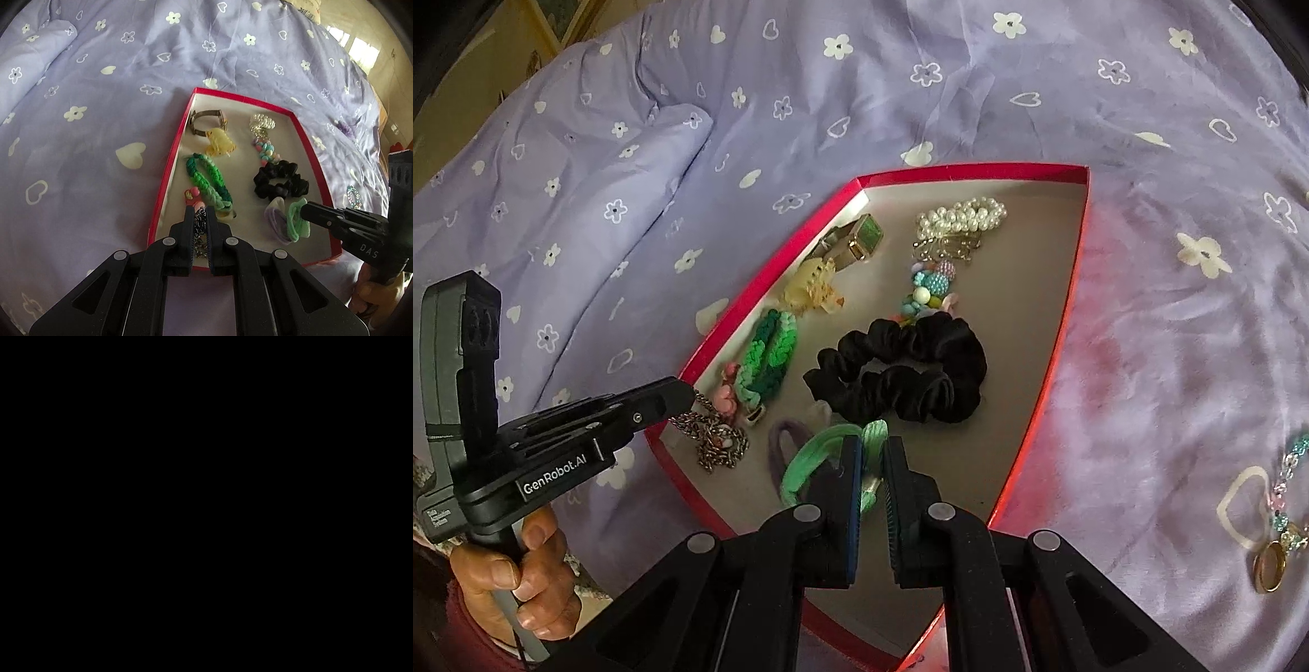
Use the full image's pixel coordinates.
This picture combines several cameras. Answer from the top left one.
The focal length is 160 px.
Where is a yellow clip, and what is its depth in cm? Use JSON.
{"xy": [219, 142], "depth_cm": 19.3}
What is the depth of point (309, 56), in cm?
36.9
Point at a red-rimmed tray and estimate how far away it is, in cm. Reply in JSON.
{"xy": [311, 154], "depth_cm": 21.1}
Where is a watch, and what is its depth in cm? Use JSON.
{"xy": [206, 120], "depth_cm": 25.1}
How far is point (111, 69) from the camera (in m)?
0.27
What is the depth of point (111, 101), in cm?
22.1
